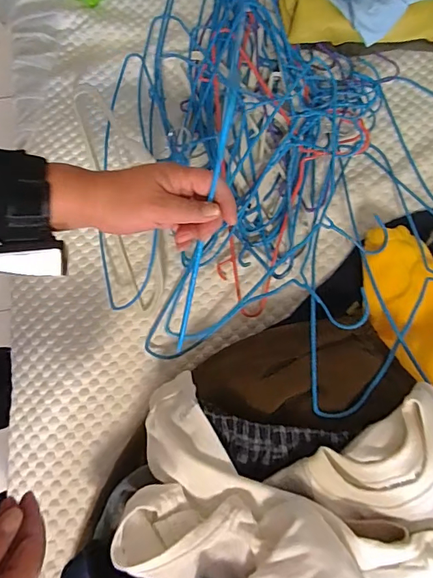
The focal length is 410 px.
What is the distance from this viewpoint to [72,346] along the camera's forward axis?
664 mm

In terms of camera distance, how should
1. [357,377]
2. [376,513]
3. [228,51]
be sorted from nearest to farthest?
[376,513], [357,377], [228,51]

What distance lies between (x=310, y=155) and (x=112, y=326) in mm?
399

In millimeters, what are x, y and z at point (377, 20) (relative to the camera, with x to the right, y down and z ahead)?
(246, -407, 538)

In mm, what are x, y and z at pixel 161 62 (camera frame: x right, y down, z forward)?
(-98, -400, 665)

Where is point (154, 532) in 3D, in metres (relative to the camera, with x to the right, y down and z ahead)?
(-0.059, 0.235, 0.491)

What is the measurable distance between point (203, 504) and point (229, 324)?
9.20 inches

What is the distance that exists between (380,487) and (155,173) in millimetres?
379

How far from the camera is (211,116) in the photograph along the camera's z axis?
633 millimetres

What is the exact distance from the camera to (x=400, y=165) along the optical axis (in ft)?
2.117

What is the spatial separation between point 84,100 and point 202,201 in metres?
0.450

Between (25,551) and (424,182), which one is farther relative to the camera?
(424,182)

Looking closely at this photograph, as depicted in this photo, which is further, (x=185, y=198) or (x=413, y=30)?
(x=413, y=30)

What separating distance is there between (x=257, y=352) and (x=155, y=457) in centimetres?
16.6

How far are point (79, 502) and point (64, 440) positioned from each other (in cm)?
7.9

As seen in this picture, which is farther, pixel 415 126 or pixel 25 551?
pixel 415 126

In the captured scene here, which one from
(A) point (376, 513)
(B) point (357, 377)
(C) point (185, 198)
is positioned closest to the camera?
(C) point (185, 198)

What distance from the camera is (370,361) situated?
521 millimetres

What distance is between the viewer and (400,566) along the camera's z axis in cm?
44.7

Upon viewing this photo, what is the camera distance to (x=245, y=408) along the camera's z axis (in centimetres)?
51.1

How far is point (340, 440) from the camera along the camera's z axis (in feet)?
1.577

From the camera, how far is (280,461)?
0.493 metres

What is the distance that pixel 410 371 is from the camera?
1.707 feet
